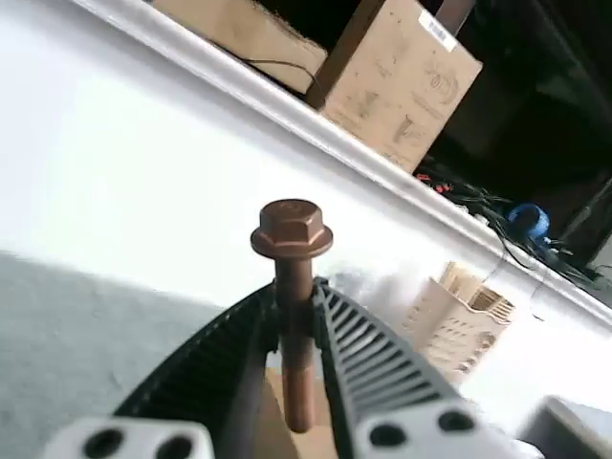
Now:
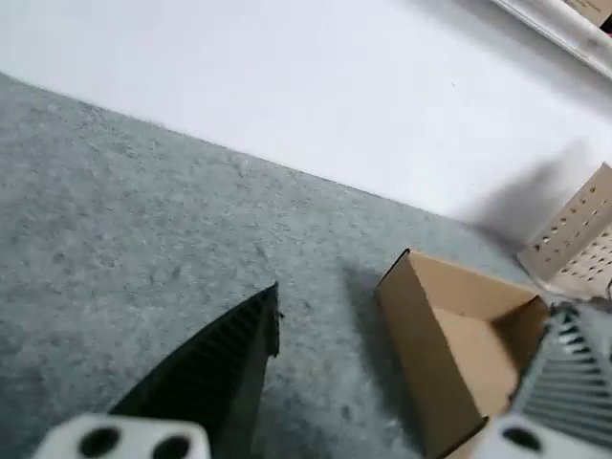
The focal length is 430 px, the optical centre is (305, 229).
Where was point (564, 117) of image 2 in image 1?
[394, 239]
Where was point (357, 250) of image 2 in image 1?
hidden
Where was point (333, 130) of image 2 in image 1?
[197, 253]
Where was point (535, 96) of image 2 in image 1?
[369, 223]
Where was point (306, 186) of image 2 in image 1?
[169, 308]
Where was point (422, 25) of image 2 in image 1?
[271, 167]
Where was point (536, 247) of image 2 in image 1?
hidden
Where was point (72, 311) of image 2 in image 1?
out of view
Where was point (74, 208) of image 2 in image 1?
out of view
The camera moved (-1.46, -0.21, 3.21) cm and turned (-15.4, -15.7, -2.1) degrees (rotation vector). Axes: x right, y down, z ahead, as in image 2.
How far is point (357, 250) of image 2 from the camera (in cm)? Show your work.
Match in image 1: hidden, so can't triangulate
Depth ≈ 40.5 cm
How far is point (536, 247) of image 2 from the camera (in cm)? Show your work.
Match in image 1: hidden, so can't triangulate
Depth ≈ 55.4 cm
